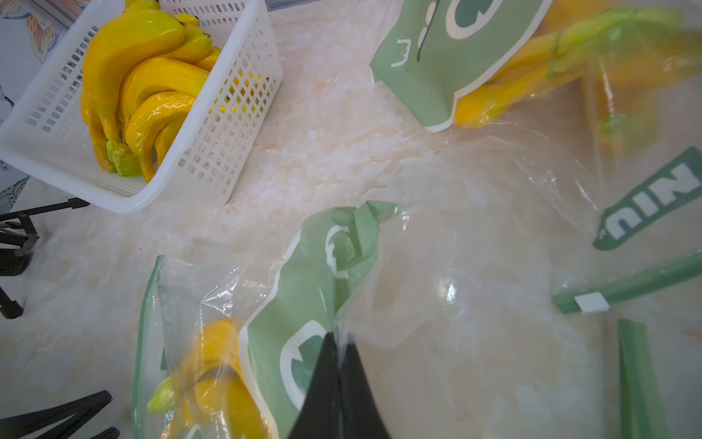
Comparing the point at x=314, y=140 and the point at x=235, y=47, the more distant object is the point at x=314, y=140.
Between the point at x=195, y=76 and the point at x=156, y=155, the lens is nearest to the point at x=195, y=76.
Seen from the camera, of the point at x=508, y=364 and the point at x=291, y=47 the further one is the point at x=291, y=47.
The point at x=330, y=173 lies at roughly 266 mm from the camera.
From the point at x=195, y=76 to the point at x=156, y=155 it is 141 mm.
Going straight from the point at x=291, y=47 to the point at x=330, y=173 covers 208 mm.
